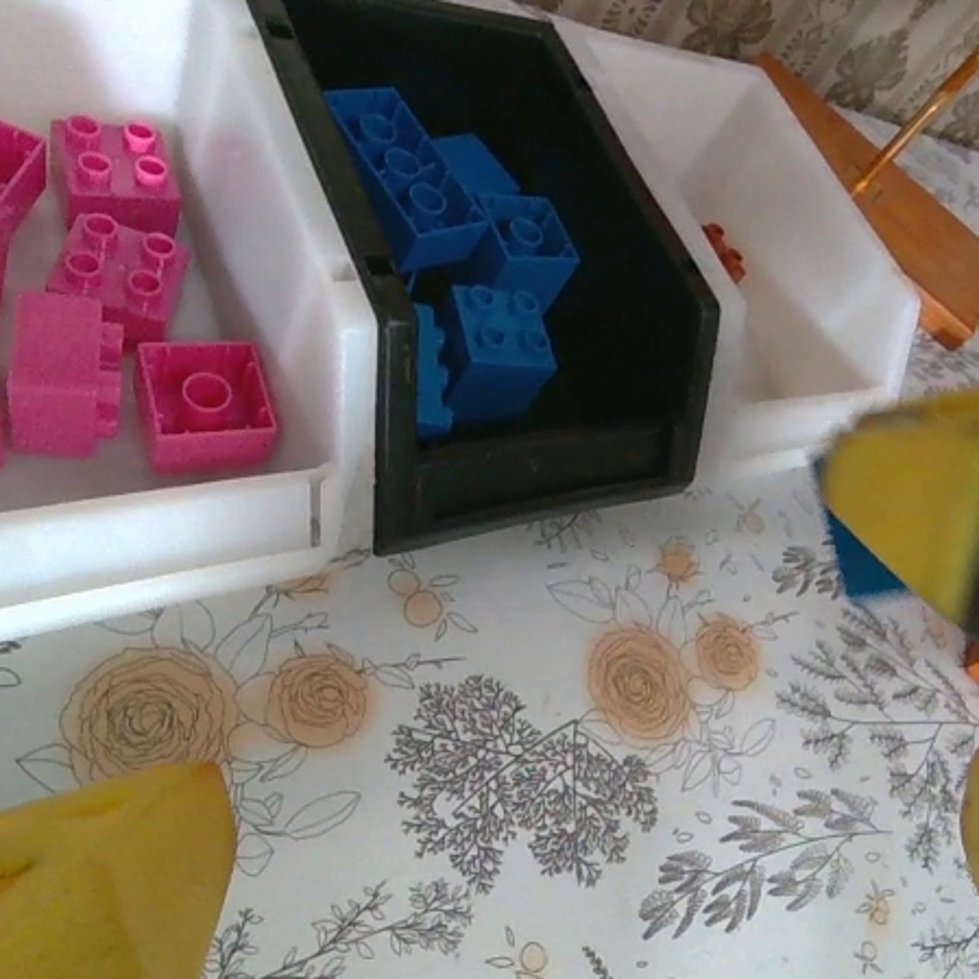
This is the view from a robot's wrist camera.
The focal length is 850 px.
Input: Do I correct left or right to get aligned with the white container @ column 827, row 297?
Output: right
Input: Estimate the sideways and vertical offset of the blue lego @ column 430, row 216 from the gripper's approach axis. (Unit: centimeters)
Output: left by 5.3 cm, then up by 2.9 cm
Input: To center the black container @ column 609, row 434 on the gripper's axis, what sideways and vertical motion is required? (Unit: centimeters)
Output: right by 0.7 cm, then down by 3.3 cm
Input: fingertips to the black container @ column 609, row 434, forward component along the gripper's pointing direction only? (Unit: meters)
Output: ~0.184 m
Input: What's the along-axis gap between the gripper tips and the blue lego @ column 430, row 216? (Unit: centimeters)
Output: ~22.4 cm
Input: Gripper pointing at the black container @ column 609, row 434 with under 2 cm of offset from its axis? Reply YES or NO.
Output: NO
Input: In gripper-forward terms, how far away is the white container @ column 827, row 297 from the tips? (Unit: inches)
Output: ~12.1 in
